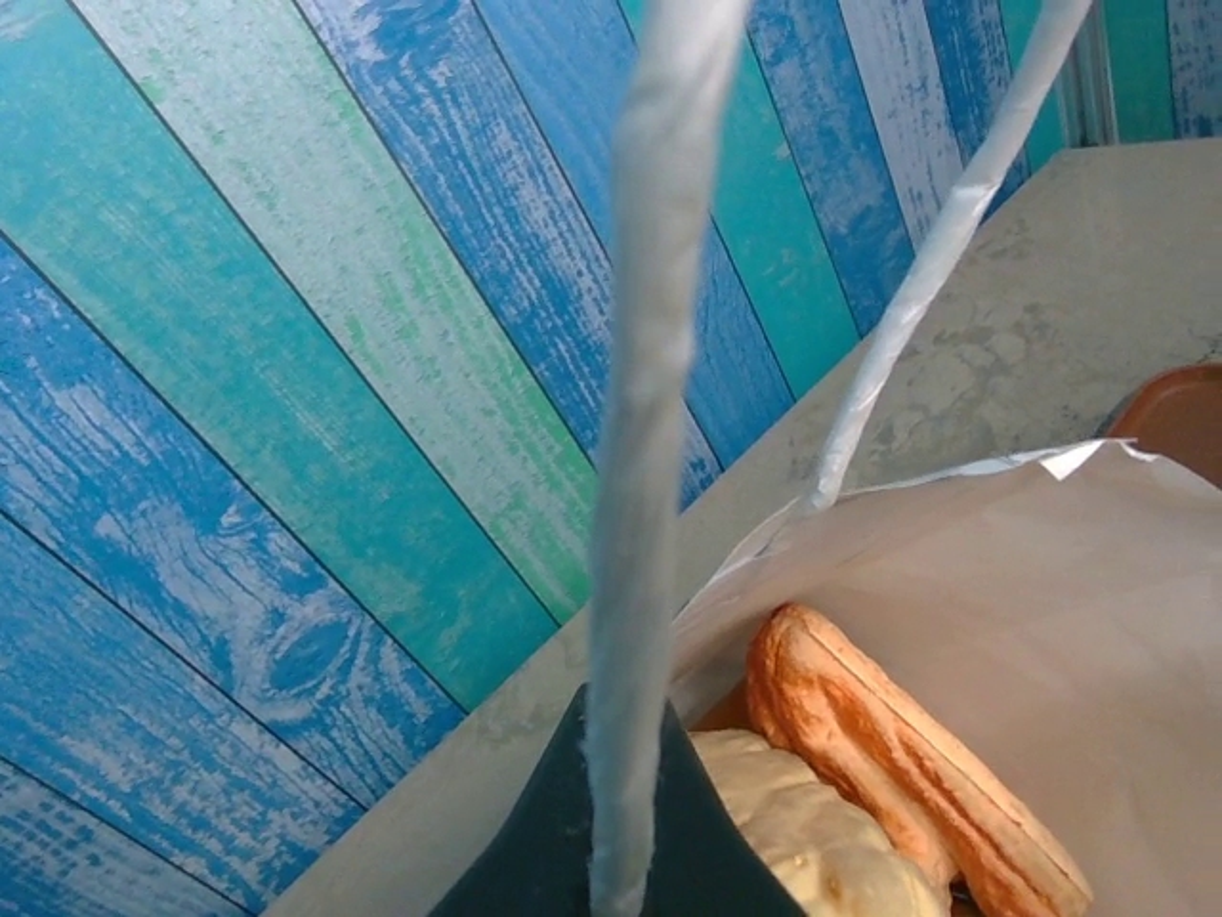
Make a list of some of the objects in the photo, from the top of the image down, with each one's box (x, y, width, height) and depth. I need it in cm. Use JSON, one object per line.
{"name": "brown bowl", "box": [1106, 363, 116, 124], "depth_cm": 44.7}
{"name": "brown pastry stick", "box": [747, 606, 343, 311], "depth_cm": 19.0}
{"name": "pale bread bun", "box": [691, 730, 256, 187], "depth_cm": 15.9}

